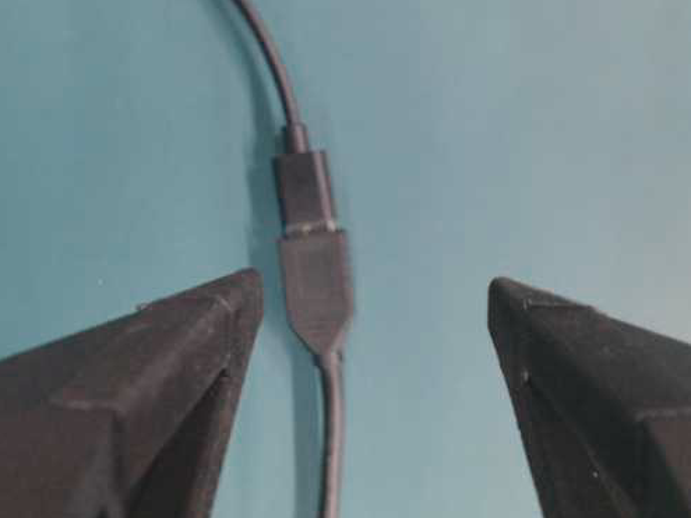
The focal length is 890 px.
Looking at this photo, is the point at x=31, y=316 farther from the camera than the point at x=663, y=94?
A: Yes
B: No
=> B
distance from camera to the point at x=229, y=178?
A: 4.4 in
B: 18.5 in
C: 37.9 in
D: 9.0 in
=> D
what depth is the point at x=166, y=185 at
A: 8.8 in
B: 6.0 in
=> A
